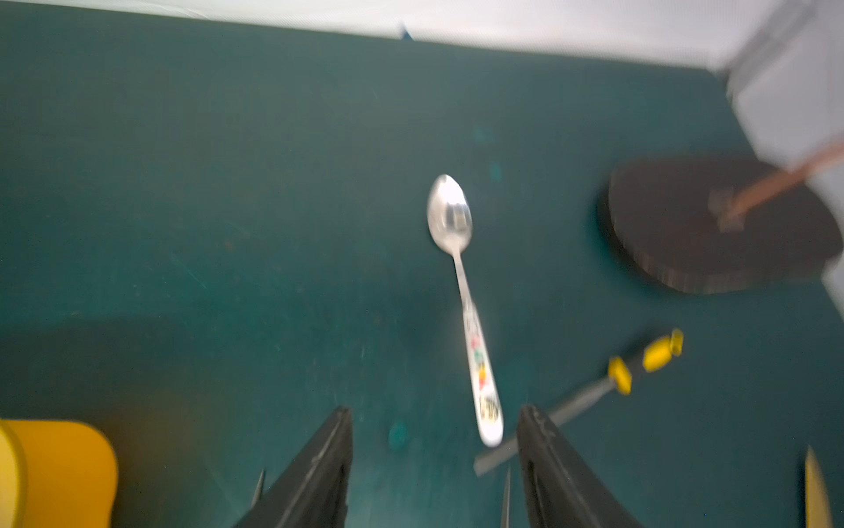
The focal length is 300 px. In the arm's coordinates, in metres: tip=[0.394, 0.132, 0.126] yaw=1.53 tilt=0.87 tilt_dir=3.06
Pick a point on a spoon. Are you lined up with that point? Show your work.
Spoon: pixel (460, 283)
Where the gripper would land if it went straight down: (414, 412)
Gap right in the picture ≈ 0.036 m
Gap up in the picture ≈ 0.091 m
Picture right, in the arm's axes = (cos(yaw), sin(yaw)) = (cos(1.53), sin(1.53)) = (0.041, 0.999)
Picture up, in the arm's axes = (-sin(yaw), cos(yaw)) = (-0.999, 0.041)
Move = gap right × picture right + gap up × picture up = 0.036 × (0.041, 0.999) + 0.091 × (-0.999, 0.041) = (-0.089, 0.040) m
Goal = tip + move = (0.394, 0.132) + (-0.089, 0.040) = (0.305, 0.172) m
Length of the move = √((-0.089)² + 0.040²) = 0.098 m
Lined up (within 0.02 m)? 0.098 ≥ 0.02, so no
